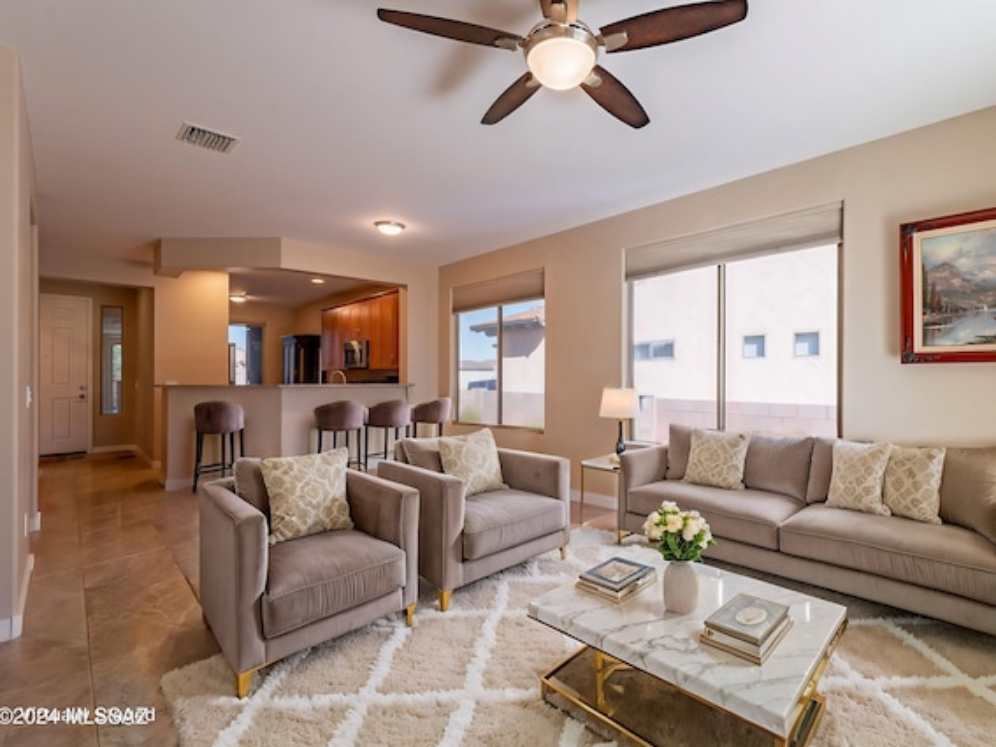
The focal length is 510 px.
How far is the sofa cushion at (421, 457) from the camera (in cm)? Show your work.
Edge pixels: (395, 455), (439, 455)
Physical size ~ 28.3 cm
Size in pixels = 439 - 395 = 44 px
Distance from the camera = focal length * physical size / size in pixels = 510 * 28.3 / 44 = 328.0 cm
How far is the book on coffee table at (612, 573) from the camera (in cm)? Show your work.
Edge pixels: (579, 578), (655, 569)
Physical size ~ 30.5 cm
Size in pixels = sqrt((655 - 579)**2 + (578 - 569)**2) = 77 px
Distance from the camera = focal length * physical size / size in pixels = 510 * 30.5 / 77 = 202.0 cm
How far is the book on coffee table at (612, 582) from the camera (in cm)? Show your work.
Edge pixels: (576, 584), (655, 571)
Physical size ~ 30.9 cm
Size in pixels = sqrt((655 - 576)**2 + (584 - 571)**2) = 80 px
Distance from the camera = focal length * physical size / size in pixels = 510 * 30.9 / 80 = 197.0 cm
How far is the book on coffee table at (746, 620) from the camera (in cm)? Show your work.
Edge pixels: (704, 626), (788, 608)
Physical size ~ 28.1 cm
Size in pixels = sqrt((788 - 704)**2 + (626 - 608)**2) = 86 px
Distance from the camera = focal length * physical size / size in pixels = 510 * 28.1 / 86 = 166.6 cm
